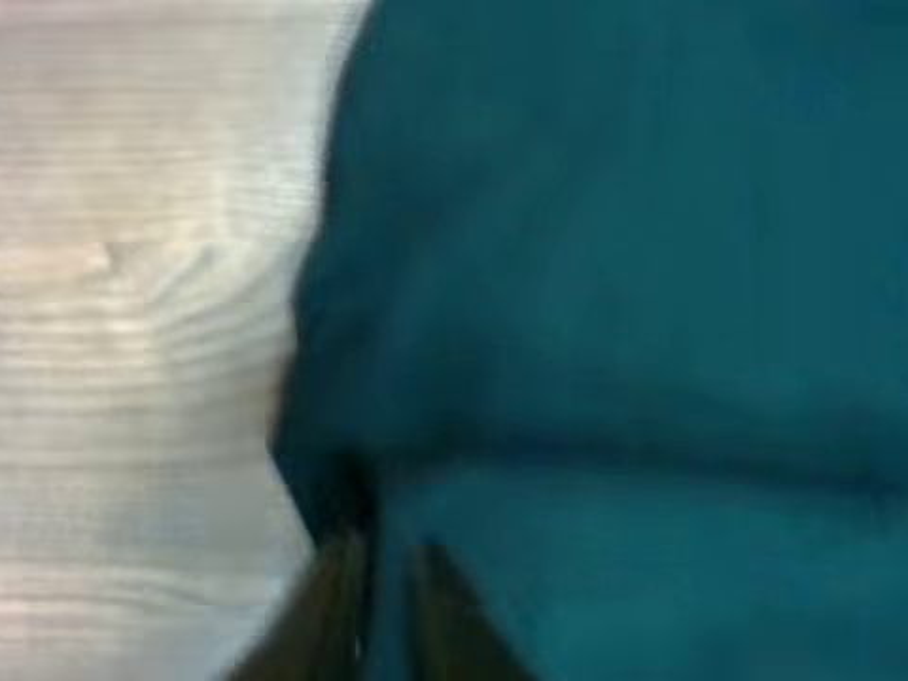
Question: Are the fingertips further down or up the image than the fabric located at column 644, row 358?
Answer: down

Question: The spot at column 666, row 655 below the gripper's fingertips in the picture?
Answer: yes

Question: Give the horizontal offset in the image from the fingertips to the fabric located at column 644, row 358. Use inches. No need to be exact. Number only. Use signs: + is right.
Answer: +4

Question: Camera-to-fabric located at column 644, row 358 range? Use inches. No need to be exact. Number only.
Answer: 9

